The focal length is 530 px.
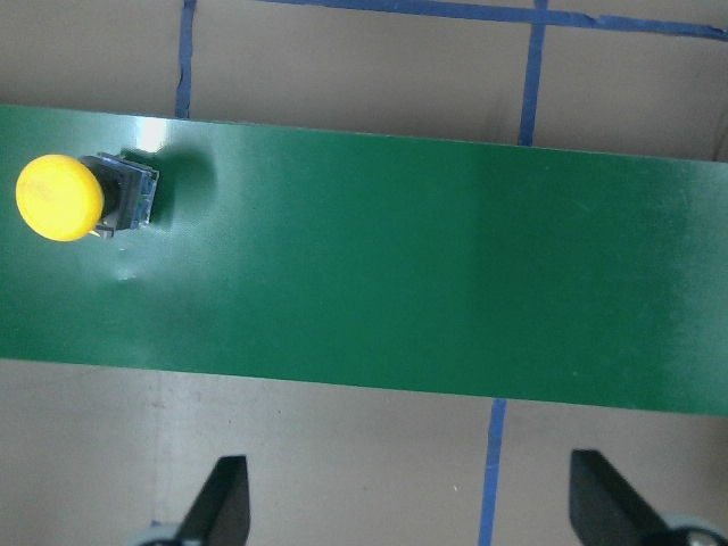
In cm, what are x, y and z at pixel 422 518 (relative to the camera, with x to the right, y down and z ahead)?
(3.8, 18.5, 39.1)

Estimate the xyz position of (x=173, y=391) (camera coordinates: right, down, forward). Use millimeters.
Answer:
(-144, 89, 383)

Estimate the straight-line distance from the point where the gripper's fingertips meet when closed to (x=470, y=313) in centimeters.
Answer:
15.8

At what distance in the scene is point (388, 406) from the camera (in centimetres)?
38.4

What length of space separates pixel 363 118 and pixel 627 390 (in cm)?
24.2

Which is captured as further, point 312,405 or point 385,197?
point 312,405

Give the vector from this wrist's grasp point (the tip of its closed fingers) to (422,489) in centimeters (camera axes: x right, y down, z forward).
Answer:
(2.7, 10.3, 23.0)

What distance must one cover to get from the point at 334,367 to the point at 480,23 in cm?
25.1

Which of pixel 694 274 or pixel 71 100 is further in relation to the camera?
pixel 71 100

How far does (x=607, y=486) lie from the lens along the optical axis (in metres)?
0.124

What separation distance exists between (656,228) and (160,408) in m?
0.352

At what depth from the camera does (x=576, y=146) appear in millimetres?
366

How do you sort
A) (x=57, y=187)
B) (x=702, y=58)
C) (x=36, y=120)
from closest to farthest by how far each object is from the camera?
1. (x=57, y=187)
2. (x=36, y=120)
3. (x=702, y=58)

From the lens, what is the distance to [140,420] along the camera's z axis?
1.264 feet

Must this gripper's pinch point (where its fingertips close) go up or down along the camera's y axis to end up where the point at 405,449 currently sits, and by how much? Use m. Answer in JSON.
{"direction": "down", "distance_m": 0.073}

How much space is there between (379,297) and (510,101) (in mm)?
170

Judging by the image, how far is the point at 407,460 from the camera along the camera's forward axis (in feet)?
1.271

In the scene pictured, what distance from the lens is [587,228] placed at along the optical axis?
0.303m

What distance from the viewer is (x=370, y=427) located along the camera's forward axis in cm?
38.5

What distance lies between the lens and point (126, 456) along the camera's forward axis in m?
0.388

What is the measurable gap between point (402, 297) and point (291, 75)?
0.176 meters

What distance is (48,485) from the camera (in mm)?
388

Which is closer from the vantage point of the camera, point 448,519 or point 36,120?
point 36,120

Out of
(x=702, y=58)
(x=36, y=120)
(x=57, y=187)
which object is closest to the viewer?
(x=57, y=187)

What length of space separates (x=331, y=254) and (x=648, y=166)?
0.617 feet

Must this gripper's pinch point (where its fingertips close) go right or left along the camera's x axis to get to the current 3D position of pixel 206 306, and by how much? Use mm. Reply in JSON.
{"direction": "left", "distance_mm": 107}

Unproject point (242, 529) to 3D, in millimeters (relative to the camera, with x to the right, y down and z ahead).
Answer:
(-34, 69, 139)
